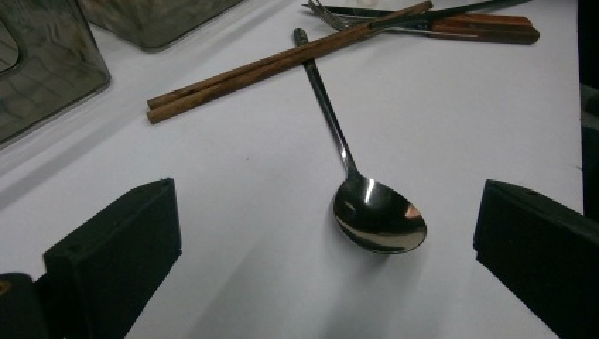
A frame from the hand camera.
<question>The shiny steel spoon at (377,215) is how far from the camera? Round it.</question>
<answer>5 inches</answer>
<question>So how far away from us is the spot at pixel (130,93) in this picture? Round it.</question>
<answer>7 inches</answer>
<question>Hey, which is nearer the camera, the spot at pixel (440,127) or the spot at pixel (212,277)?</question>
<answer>the spot at pixel (212,277)</answer>
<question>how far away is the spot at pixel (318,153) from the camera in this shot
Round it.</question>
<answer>6 inches</answer>
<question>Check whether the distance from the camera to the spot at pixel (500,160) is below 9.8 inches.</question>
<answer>yes</answer>
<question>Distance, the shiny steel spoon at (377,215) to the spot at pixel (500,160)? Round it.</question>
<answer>4 inches</answer>
